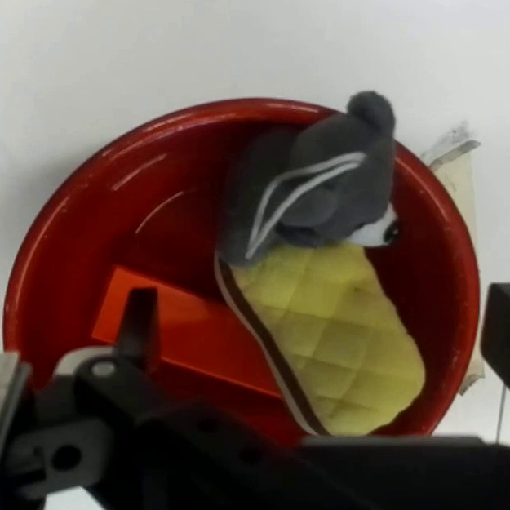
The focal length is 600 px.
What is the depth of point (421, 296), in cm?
21.7
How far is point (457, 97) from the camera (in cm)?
23.7
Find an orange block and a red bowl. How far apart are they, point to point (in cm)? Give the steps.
Orange block: at (207, 345), depth ≈ 23.5 cm
Red bowl: at (161, 168), depth ≈ 21.8 cm
Offset across the image ≈ 7.0 cm
Depth offset = 23.5 - 21.8 = 1.7 cm
Straight-line distance = √(offset across the image² + depth offset²) = √(7.0² + 1.7²) = 7.2 cm
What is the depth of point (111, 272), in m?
0.227
